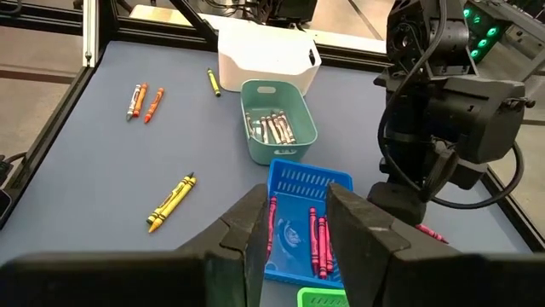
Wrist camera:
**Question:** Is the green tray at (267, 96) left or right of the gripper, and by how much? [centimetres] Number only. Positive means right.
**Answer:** -1.6

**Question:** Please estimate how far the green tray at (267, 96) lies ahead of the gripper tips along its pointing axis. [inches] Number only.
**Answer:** 16.3

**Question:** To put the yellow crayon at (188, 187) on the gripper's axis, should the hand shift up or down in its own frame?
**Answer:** down

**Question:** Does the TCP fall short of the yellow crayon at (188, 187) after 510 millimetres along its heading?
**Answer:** No

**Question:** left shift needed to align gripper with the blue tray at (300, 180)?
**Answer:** No

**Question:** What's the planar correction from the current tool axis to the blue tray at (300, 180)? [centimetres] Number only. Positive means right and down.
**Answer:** 3.0, 11.7

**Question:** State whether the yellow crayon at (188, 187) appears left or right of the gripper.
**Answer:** left

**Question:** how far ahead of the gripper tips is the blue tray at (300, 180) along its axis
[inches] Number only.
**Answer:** 10.0

